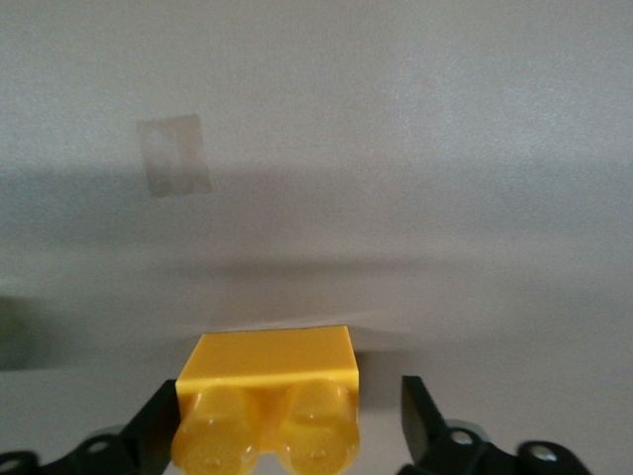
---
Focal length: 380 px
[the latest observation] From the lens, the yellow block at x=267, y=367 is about fourteen centimetres away.
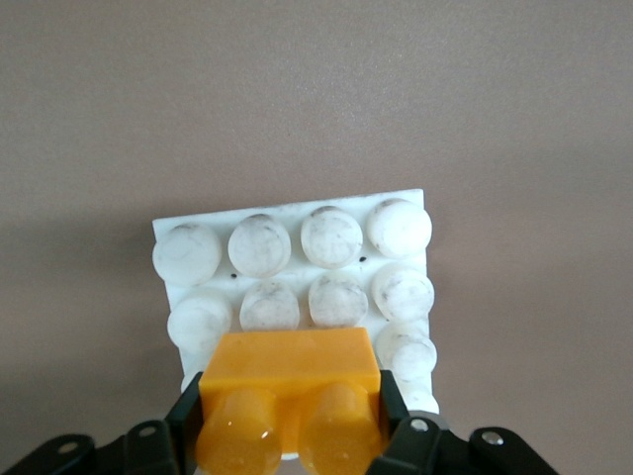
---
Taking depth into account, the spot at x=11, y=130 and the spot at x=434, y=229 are twenty centimetres apart.
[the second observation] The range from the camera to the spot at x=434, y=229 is twenty centimetres.
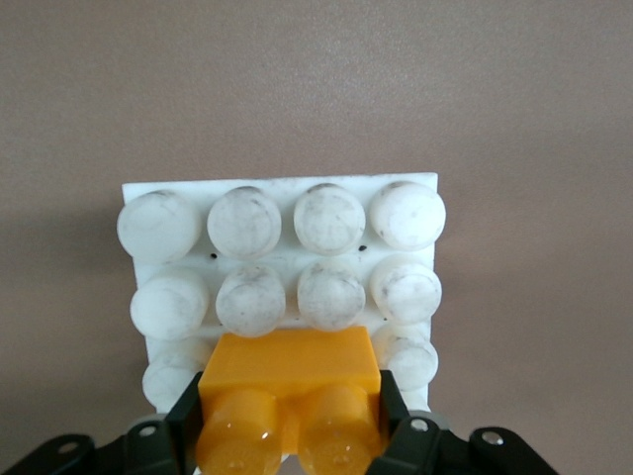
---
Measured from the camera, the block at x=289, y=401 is thirteen centimetres away.
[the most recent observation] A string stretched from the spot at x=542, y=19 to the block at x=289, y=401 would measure eighteen centimetres.
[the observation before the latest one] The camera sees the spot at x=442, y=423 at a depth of nineteen centimetres.
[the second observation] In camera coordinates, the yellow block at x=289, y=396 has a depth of thirteen centimetres.
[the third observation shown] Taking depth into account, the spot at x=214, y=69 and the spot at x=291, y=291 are nine centimetres apart.
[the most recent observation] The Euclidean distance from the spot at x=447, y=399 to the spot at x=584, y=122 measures fifteen centimetres.
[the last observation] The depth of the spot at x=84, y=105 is fifteen centimetres.
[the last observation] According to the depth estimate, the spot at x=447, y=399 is nineteen centimetres from the camera.
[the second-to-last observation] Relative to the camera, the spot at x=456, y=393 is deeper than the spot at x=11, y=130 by five centimetres.
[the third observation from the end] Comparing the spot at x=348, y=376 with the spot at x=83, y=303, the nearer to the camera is the spot at x=348, y=376.
